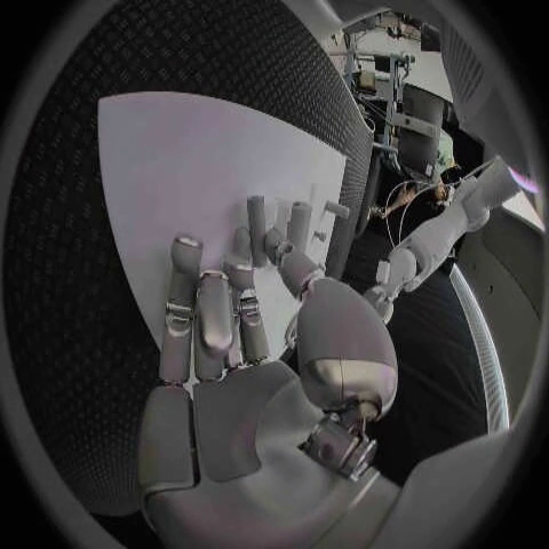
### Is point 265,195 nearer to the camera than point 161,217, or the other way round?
Point 161,217

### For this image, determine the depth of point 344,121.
22.9cm

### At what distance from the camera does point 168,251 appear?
9.0cm

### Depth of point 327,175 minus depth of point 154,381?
12.5cm

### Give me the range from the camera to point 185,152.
7.5cm

